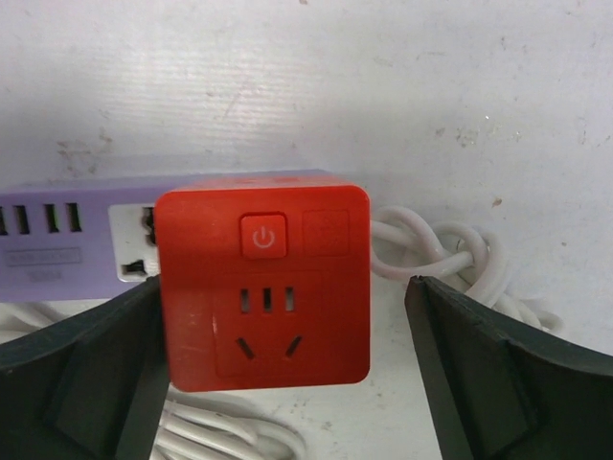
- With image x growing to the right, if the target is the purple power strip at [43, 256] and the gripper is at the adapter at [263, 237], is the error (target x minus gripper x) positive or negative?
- Negative.
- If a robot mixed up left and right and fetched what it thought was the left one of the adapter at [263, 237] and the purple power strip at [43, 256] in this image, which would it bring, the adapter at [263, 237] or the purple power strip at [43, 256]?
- The adapter.
